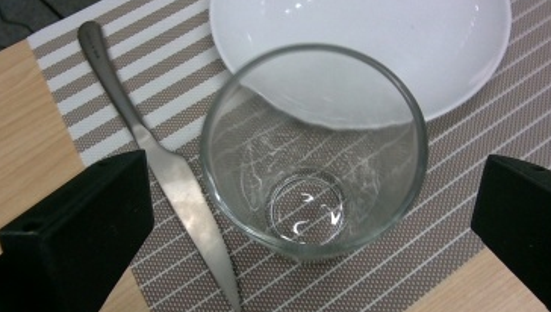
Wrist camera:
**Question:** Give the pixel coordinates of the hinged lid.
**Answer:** hinged lid not found

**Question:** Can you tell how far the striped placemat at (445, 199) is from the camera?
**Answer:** about 7.5 inches

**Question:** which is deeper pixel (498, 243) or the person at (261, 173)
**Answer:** no person visible

